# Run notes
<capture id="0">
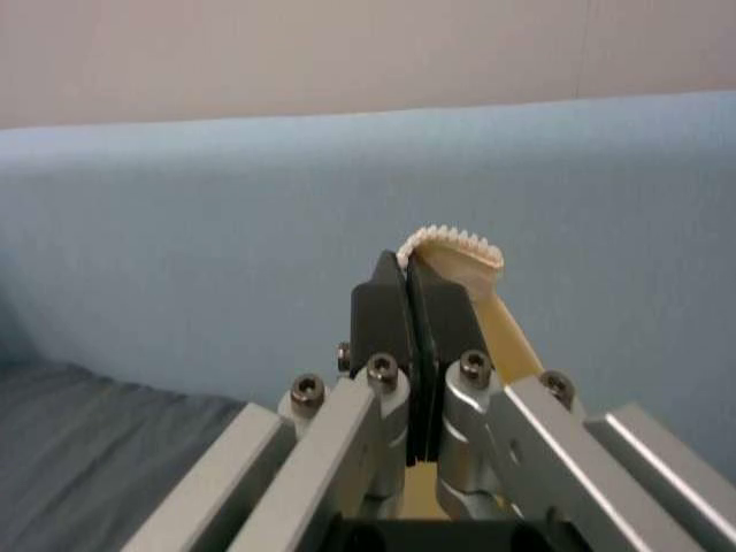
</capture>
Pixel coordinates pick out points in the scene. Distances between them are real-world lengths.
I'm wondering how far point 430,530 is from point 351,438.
0.7 inches
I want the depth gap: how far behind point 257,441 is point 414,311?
1.8 inches
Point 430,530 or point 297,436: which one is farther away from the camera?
point 297,436
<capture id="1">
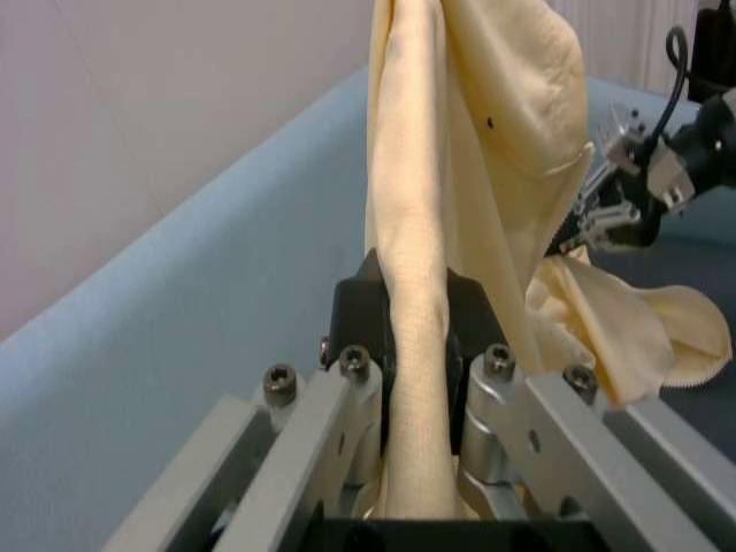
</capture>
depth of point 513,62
6.4 inches
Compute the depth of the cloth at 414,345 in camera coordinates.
4.1 inches
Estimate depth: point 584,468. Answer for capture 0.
2.4 inches
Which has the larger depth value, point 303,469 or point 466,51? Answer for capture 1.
point 466,51
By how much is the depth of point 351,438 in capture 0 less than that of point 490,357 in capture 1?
0.9 inches
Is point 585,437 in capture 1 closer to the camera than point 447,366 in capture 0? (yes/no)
yes
